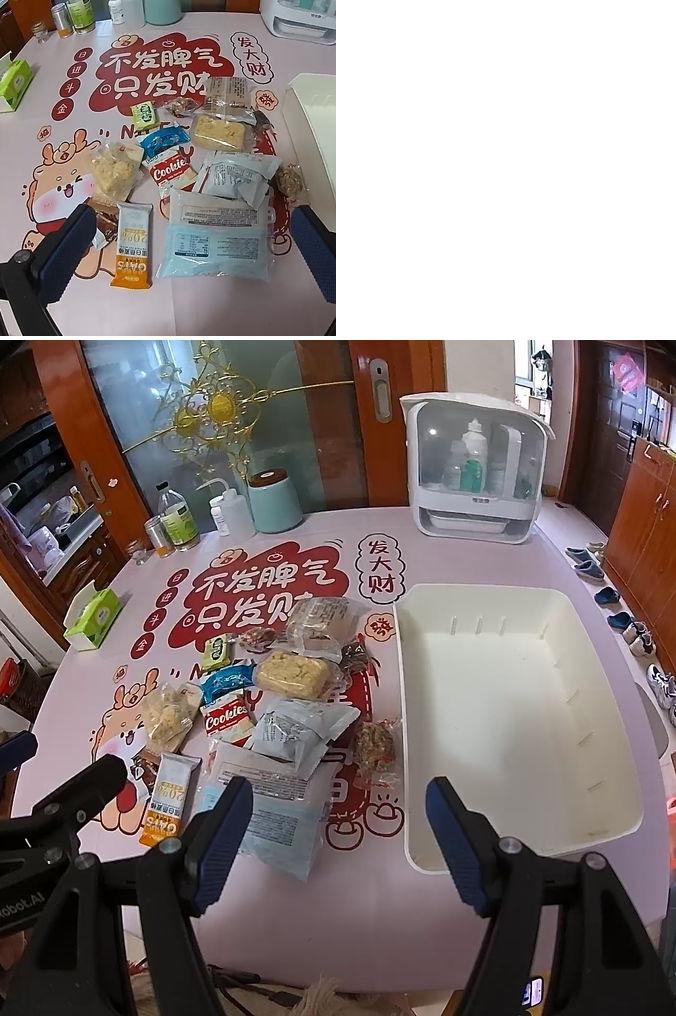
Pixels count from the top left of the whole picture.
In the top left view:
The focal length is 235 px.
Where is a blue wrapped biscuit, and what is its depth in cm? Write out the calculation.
Pixel: (164, 141)
Endpoints: (144, 150), (184, 130)
Apparent span = √((184 − 144)² + (150 − 130)²) = 45 px
Actual span ≈ 7.8 cm
Distance = focal length × actual span / apparent span = 235 × 7.8 / 45 = 40.7 cm
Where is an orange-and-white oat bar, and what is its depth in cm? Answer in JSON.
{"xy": [132, 249], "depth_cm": 28.3}
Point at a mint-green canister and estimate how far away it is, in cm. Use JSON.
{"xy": [161, 0], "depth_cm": 56.0}
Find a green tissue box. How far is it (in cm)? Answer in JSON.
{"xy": [9, 83], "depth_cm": 41.8}
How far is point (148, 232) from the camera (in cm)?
30.5
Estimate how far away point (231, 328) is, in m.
0.239
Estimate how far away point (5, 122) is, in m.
0.433
